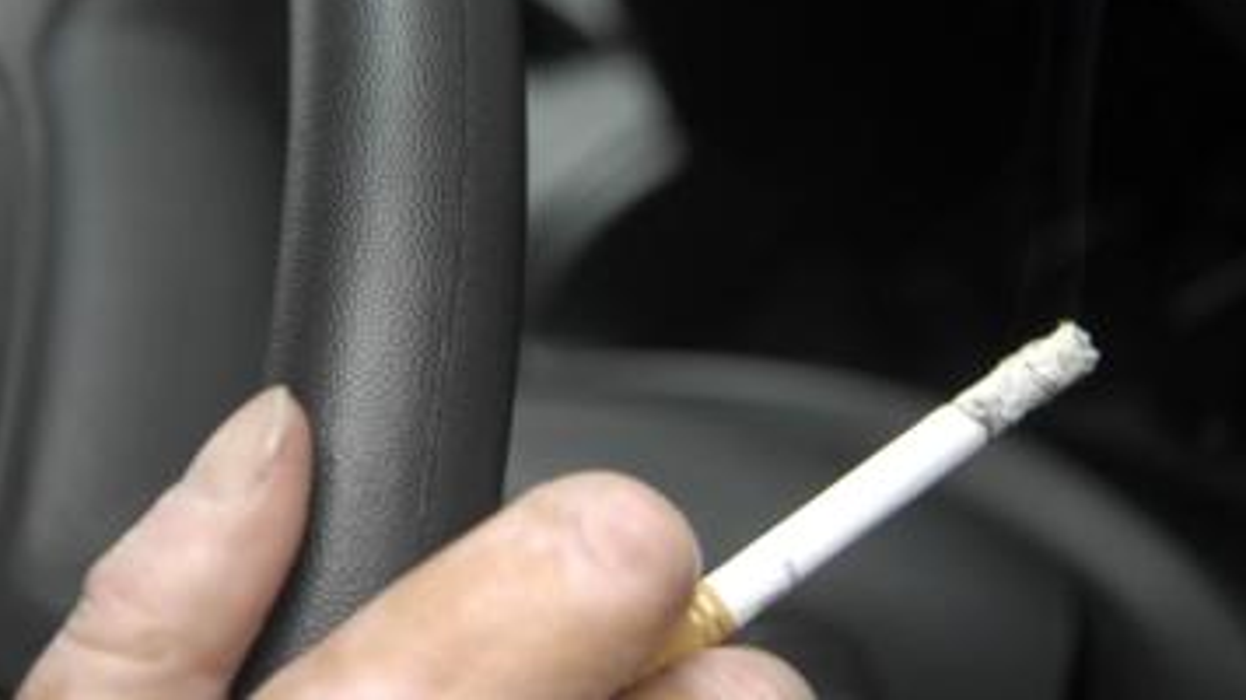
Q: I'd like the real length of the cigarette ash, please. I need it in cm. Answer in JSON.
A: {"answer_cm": 1.8}
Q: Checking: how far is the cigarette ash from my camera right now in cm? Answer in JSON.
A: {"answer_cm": 38.3}
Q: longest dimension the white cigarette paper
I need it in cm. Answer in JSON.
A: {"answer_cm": 5.6}
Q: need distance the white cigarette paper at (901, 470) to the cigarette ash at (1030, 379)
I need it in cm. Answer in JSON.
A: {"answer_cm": 2.2}
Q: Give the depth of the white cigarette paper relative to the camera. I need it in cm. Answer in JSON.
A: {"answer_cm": 37.5}
